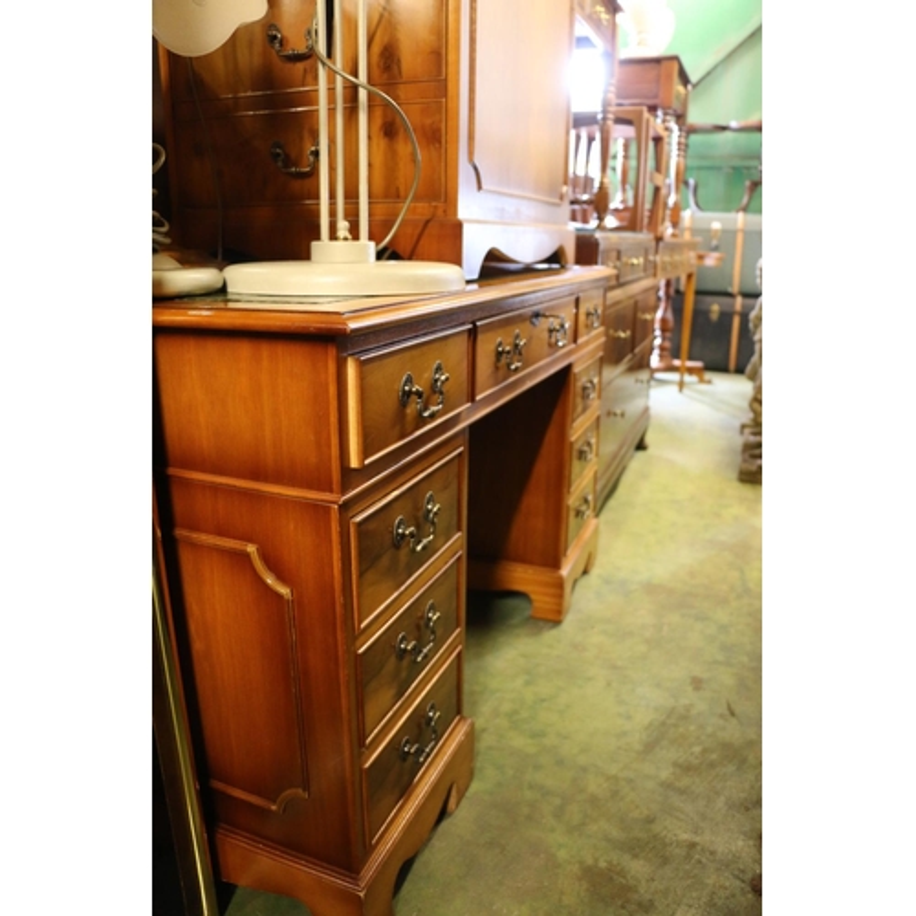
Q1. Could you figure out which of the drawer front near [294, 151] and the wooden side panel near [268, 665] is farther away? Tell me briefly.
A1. the drawer front

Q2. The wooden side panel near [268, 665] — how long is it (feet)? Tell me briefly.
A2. I'd say 1.4 feet.

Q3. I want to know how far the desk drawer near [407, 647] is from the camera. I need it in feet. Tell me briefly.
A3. Estimated at 4.9 feet.

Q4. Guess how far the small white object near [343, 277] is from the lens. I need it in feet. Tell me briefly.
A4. It's about 4.5 feet away.

